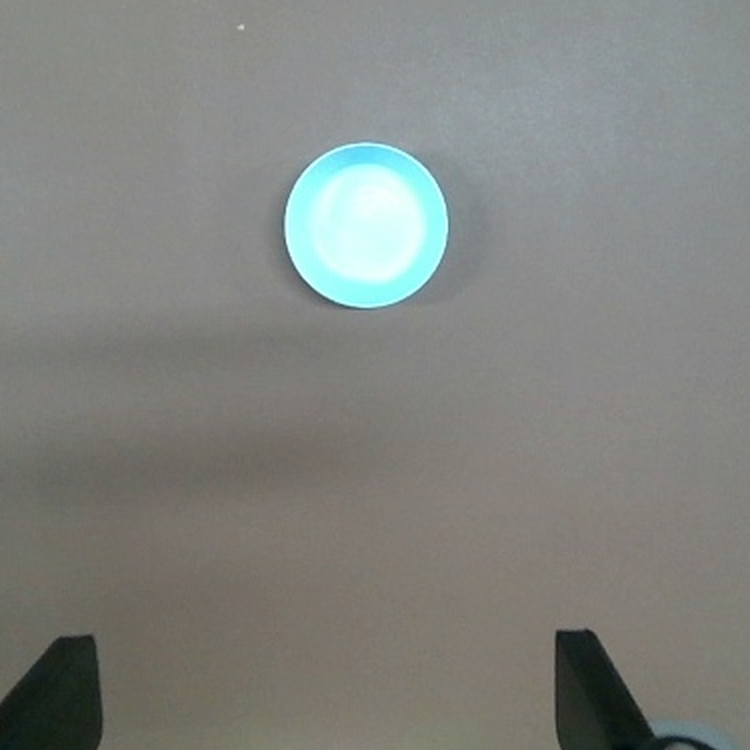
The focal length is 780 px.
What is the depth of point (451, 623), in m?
0.68
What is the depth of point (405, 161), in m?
0.58
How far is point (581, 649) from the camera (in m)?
0.14
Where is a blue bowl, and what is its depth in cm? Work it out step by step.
Location: (367, 221)
Endpoints: (285, 226), (447, 226)
Span in pixels = 447 − 285 = 162 px
Physical span ≈ 12.3 cm
Distance = focal length × physical span / span in pixels = 780 × 12.3 / 162 = 59.2 cm
